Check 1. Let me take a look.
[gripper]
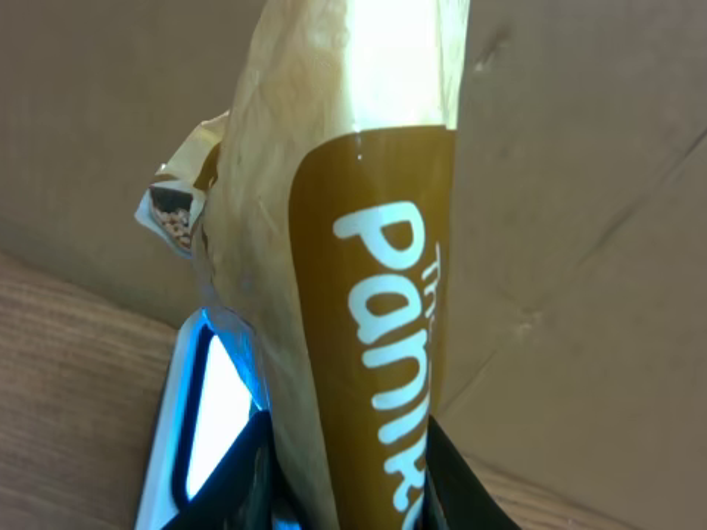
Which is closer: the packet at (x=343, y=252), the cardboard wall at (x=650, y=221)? packet
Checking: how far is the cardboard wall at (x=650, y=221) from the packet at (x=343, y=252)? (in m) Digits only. 0.231
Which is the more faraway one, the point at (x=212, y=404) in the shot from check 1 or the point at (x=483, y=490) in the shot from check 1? point at (x=212, y=404) in the shot from check 1
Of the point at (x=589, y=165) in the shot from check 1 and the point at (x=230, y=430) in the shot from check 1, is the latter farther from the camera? No
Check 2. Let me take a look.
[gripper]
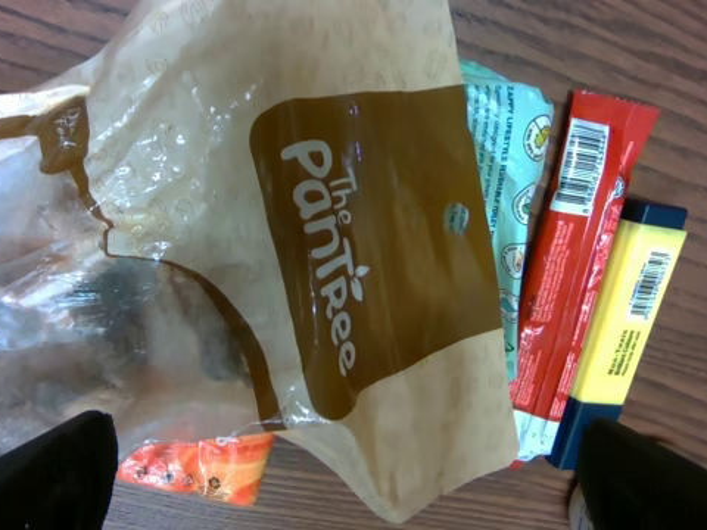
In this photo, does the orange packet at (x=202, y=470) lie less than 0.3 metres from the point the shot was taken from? Yes
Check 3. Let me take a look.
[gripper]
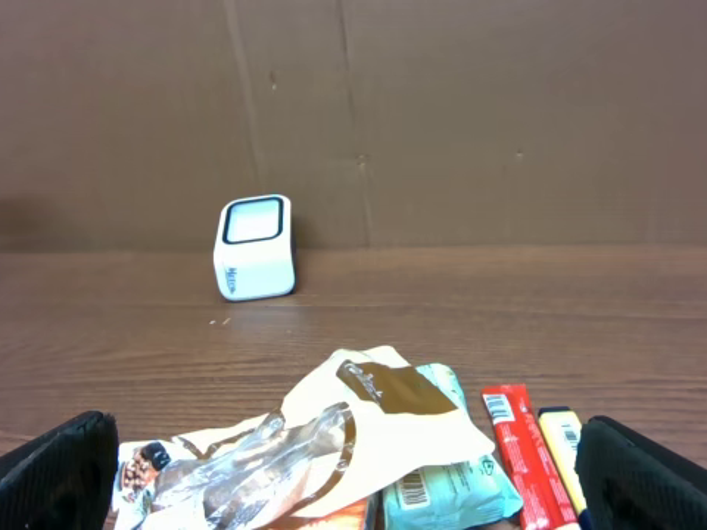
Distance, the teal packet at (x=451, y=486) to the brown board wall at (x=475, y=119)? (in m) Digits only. 0.420
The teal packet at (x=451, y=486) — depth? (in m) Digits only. 0.268
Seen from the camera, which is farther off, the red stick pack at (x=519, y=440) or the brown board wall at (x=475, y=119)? brown board wall
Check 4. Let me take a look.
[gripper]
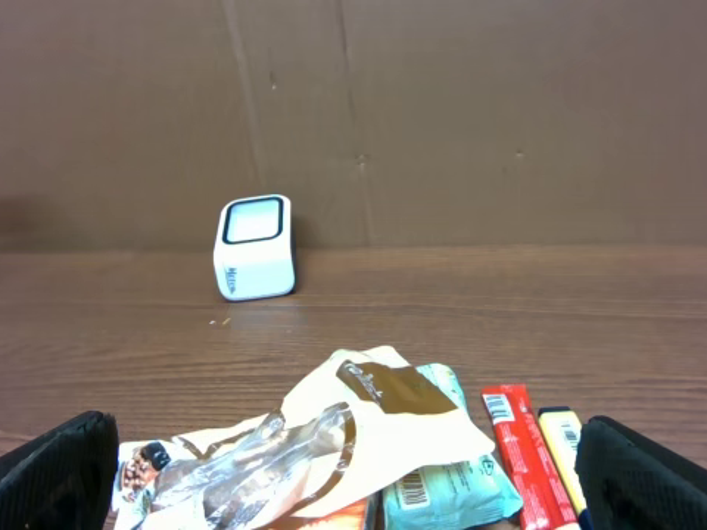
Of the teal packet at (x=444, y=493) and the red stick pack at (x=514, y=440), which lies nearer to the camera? teal packet
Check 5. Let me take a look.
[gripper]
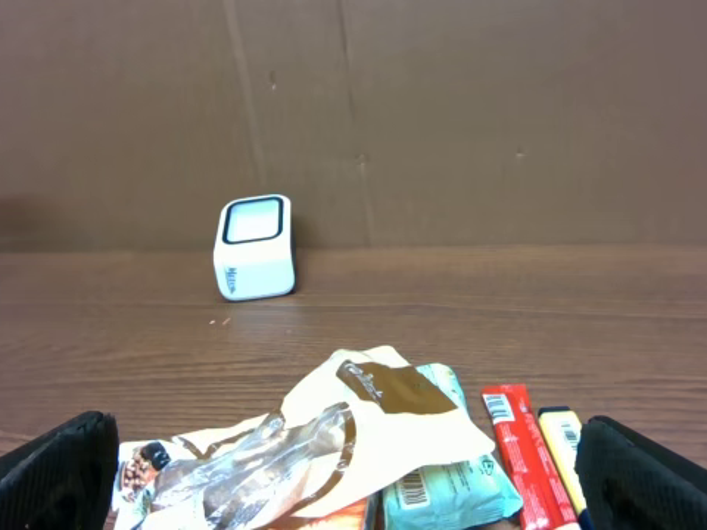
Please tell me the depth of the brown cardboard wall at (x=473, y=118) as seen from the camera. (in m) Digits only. 0.555
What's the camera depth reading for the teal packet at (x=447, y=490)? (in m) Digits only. 0.267
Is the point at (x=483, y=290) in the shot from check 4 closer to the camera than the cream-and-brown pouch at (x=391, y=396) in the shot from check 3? No
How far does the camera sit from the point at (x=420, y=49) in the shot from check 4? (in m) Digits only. 0.538
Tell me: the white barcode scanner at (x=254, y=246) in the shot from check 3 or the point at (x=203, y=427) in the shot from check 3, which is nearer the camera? point at (x=203, y=427) in the shot from check 3
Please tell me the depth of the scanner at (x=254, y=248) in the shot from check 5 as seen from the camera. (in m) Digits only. 0.546
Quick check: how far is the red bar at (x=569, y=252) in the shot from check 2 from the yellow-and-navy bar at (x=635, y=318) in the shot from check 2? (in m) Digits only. 0.040
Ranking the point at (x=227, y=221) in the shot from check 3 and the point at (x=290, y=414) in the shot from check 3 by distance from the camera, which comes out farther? point at (x=227, y=221) in the shot from check 3
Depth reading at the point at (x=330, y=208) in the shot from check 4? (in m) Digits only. 0.657
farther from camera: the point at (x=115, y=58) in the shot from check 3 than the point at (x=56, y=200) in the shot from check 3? No
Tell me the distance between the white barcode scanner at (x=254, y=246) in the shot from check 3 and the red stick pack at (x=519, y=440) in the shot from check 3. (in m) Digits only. 0.351
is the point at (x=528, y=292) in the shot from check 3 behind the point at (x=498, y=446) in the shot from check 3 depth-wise Yes
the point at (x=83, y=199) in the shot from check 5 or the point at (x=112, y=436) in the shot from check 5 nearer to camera point at (x=112, y=436) in the shot from check 5
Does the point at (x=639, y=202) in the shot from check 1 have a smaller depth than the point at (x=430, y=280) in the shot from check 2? No
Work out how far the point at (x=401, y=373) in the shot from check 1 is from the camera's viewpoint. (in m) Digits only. 0.064
